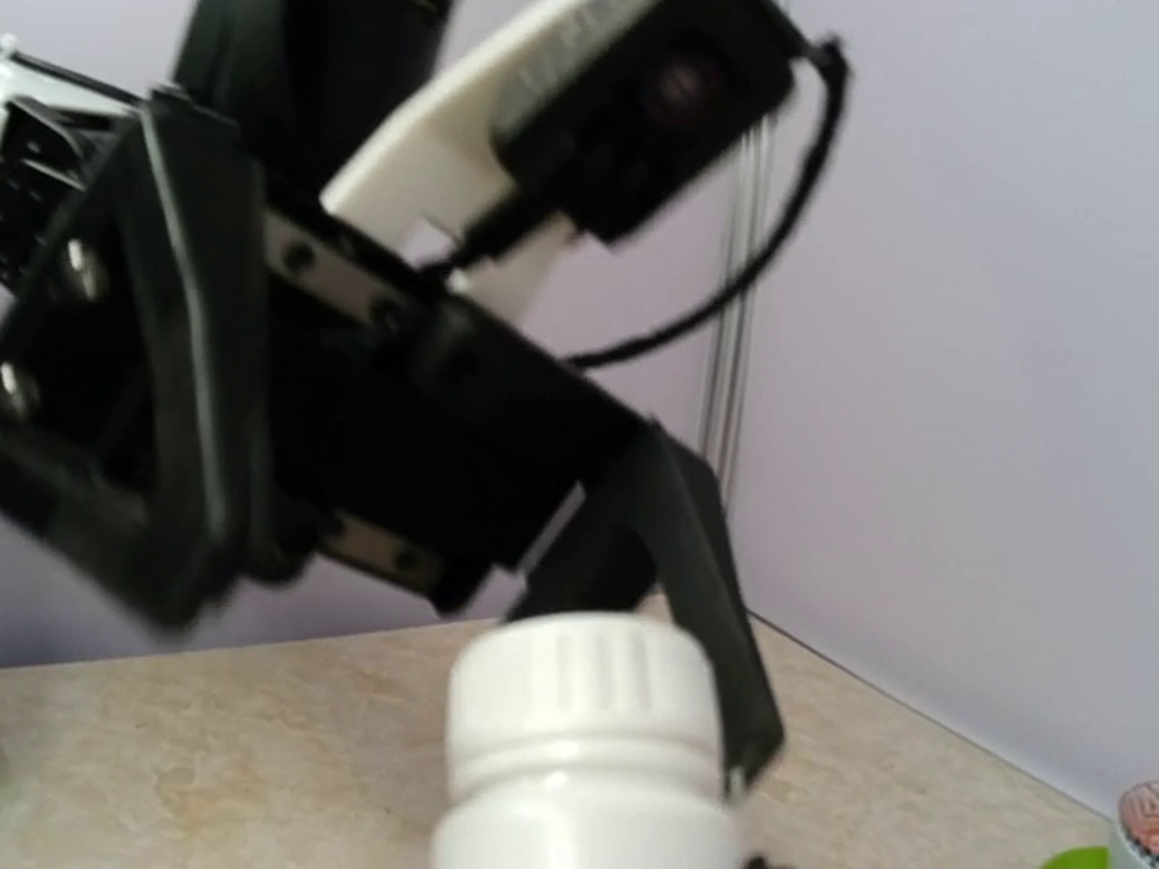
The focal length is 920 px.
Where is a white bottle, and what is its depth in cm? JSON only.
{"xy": [582, 716], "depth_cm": 8.6}
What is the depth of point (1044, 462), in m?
0.68
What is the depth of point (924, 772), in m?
0.65
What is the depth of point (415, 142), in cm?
17.3
